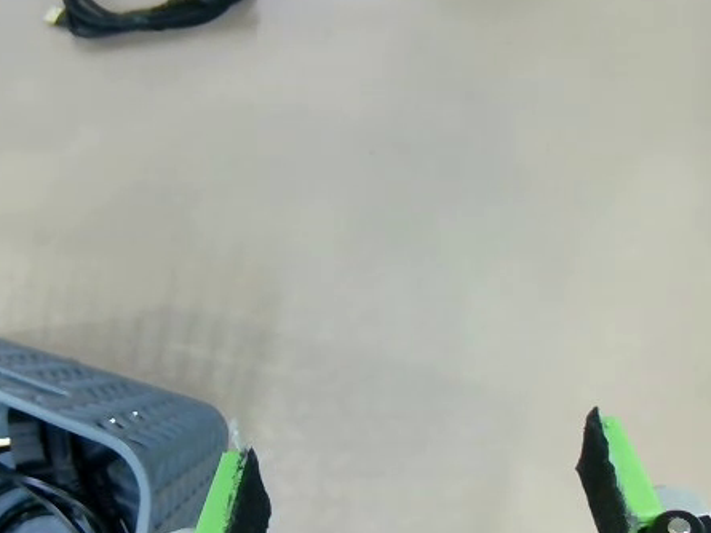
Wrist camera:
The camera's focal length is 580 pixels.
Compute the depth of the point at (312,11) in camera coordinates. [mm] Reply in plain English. About 331 millimeters from the camera.
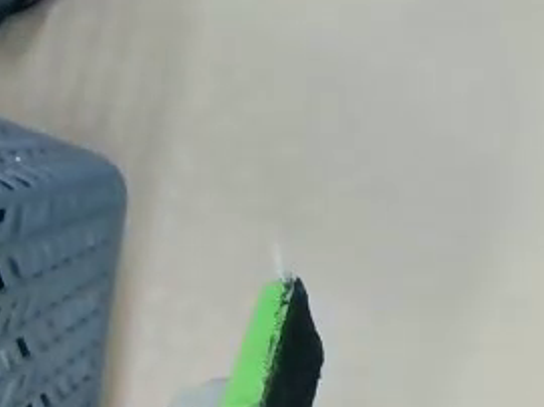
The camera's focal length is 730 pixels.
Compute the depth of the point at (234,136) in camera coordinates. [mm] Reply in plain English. About 321 millimeters from the camera.
